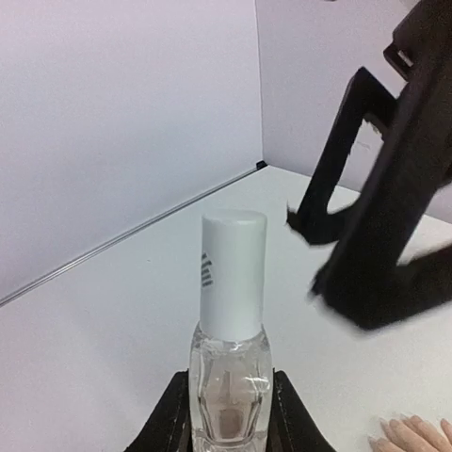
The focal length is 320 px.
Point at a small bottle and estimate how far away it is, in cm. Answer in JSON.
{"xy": [232, 363], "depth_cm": 7.2}
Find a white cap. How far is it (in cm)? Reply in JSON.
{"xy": [234, 233], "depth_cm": 6.8}
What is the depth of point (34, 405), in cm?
30.4
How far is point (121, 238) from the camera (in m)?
0.65
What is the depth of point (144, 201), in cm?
69.5
